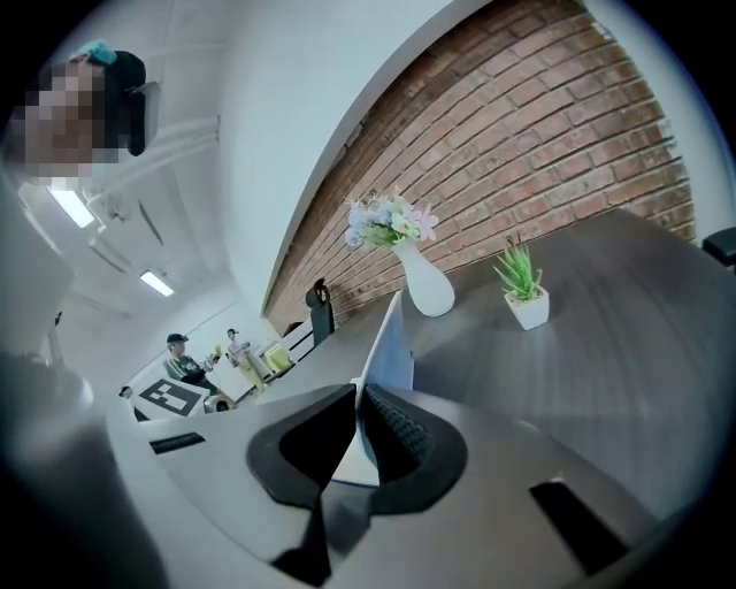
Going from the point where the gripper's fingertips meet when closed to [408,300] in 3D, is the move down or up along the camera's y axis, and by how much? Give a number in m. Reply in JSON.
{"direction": "up", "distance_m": 0.047}

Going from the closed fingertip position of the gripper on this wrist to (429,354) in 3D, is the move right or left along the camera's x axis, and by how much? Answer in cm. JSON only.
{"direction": "right", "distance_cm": 13.1}

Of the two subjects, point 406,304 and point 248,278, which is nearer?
point 406,304

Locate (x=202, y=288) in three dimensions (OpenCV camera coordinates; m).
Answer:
(-3.813, -0.263, 3.224)

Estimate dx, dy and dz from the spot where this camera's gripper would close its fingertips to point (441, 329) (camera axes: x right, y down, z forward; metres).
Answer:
(0.175, 0.014, 0.252)

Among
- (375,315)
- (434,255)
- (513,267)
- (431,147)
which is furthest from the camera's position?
(375,315)

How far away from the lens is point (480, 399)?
17.0 centimetres

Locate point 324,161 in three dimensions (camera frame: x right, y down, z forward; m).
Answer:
(-0.169, -0.593, 0.622)

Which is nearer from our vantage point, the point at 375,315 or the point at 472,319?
the point at 472,319

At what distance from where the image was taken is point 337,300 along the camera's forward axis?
4.367ft

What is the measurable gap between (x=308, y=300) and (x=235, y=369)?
11.568ft

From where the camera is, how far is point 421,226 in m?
0.31

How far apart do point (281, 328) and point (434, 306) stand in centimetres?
361.3

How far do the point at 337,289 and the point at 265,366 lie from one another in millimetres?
3288

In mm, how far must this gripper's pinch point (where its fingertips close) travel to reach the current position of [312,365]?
626

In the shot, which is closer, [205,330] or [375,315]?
[375,315]

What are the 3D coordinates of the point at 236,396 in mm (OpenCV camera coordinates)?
(-2893, 2198, 3094)

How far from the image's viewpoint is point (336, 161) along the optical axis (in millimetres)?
672

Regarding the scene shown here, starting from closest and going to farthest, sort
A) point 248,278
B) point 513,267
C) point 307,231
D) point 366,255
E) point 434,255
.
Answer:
point 513,267
point 434,255
point 366,255
point 307,231
point 248,278

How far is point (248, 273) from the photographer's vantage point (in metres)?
2.26

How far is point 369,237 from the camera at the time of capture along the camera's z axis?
360mm

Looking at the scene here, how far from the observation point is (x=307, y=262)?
1.32 meters

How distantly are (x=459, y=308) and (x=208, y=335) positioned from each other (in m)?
4.71

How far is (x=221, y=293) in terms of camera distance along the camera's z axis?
3439mm

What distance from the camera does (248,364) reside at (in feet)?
10.64

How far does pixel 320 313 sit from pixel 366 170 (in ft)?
2.84

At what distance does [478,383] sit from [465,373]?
31 mm
